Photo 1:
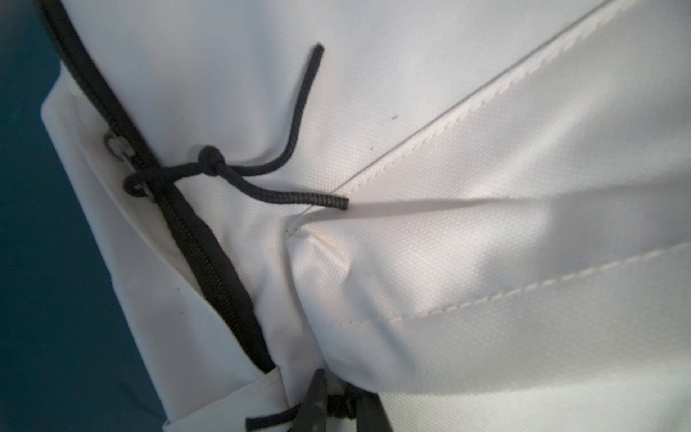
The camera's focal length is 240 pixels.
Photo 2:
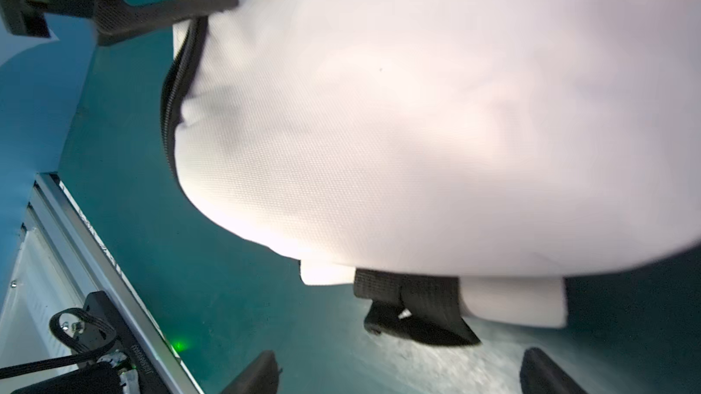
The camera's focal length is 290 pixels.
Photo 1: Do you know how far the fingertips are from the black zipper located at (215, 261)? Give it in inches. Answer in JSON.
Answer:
{"result_in": 2.5}
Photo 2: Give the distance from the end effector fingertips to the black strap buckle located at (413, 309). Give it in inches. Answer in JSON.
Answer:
{"result_in": 1.2}
